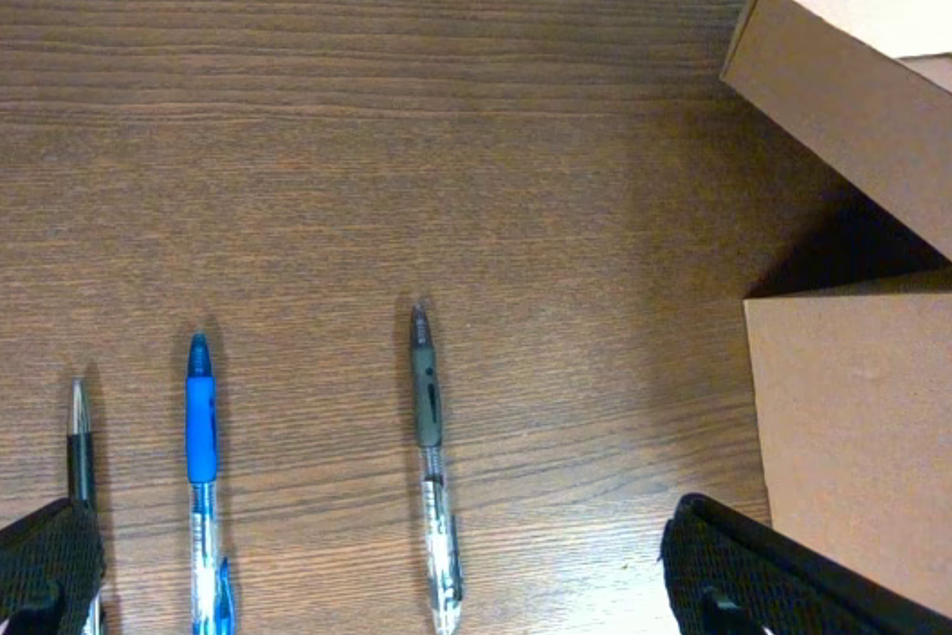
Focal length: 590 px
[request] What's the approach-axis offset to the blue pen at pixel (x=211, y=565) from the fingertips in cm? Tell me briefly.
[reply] 9.4 centimetres ahead.
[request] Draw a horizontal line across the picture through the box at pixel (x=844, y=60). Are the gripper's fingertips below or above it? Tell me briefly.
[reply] In the picture, the gripper's fingertips are below the box at pixel (x=844, y=60).
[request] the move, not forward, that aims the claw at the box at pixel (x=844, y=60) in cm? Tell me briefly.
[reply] Roughly 16.0 centimetres right and 6.5 centimetres up.
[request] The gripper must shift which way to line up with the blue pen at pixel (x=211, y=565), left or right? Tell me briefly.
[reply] The blue pen at pixel (x=211, y=565)? left.
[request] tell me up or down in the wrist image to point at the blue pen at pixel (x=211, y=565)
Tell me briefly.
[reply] Down, in its own frame.
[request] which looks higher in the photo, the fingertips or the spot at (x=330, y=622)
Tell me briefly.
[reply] In the photo, the fingertips appear higher than the spot at (x=330, y=622).
